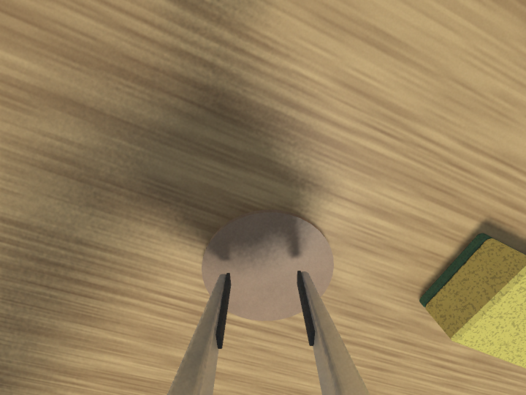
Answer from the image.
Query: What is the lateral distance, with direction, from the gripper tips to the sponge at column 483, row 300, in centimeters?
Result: 13.2 cm to the right.
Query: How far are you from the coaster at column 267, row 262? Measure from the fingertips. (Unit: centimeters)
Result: 1.7 cm.
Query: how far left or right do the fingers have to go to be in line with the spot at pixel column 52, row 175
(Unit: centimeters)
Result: 11.9 cm to the left.
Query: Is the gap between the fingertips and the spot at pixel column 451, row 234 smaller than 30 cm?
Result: Yes.
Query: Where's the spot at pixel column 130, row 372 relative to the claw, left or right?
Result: Left.
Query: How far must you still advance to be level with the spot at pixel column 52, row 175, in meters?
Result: 0.020 m.
